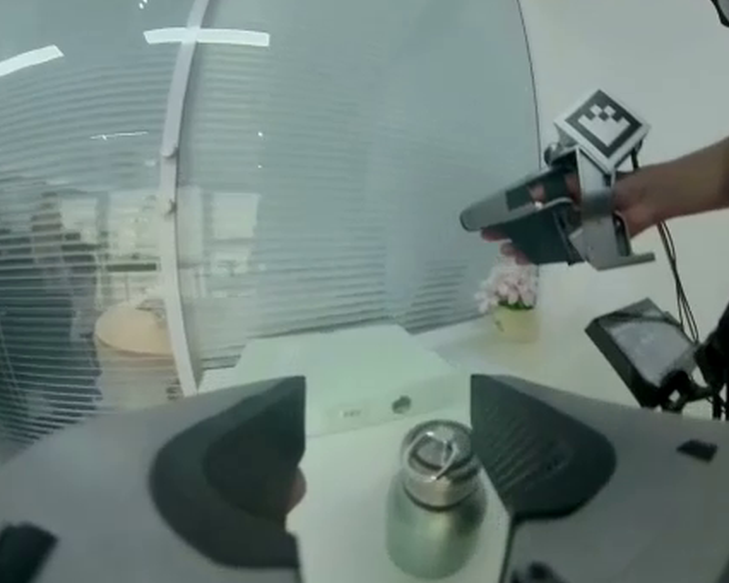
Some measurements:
the point at (391, 67) z distance from camera (m) = 0.49
depth of the point at (284, 113) (m) = 0.45
the point at (367, 60) depth value (m) = 0.47
the point at (242, 217) vs the point at (430, 166) farther = point at (430, 166)
the point at (375, 291) z-depth (m) = 0.61
the point at (310, 315) z distance from camera (m) = 0.57
estimated 3D distance, the point at (310, 315) to the point at (430, 166) (m) = 0.46
